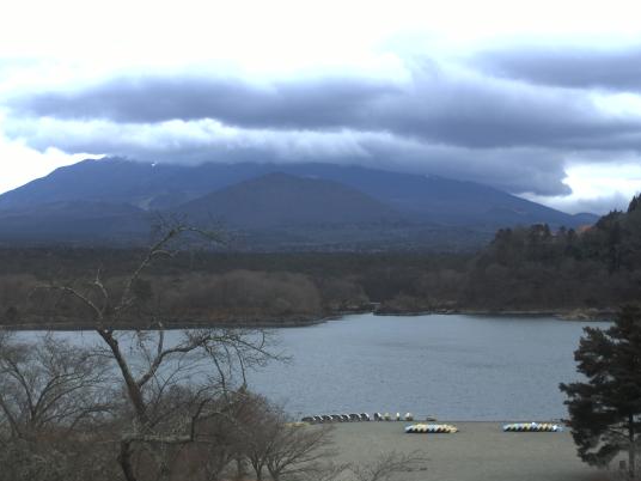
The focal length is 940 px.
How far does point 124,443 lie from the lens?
21.3 feet

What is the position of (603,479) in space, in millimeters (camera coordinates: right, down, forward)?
(6774, 5716, 22731)

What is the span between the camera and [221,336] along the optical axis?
6914 mm

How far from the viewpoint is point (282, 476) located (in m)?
18.1

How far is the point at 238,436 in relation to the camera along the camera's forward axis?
8.87m

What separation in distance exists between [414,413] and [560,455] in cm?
1208

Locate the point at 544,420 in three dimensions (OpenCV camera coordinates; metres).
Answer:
(8.47, 6.80, 35.79)

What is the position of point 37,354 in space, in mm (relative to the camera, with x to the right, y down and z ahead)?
(-6261, 2528, 20746)

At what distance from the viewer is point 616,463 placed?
80.1 feet

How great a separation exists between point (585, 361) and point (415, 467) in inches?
220

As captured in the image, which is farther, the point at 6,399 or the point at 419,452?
the point at 419,452

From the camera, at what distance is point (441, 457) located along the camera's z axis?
89.4 feet

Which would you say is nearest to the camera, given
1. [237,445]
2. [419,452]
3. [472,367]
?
[237,445]

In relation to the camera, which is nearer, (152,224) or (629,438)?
(152,224)

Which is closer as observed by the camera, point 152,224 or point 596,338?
point 152,224

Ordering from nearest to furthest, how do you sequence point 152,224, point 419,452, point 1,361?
point 152,224 → point 1,361 → point 419,452

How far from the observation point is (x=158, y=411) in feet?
25.9

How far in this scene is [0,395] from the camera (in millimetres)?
14377

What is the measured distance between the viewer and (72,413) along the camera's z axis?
12.7 meters

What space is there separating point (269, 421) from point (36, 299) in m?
9.67

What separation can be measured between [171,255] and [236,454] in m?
7.47

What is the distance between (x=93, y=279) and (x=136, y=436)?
1.43 m

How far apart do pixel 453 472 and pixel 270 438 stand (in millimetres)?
10531
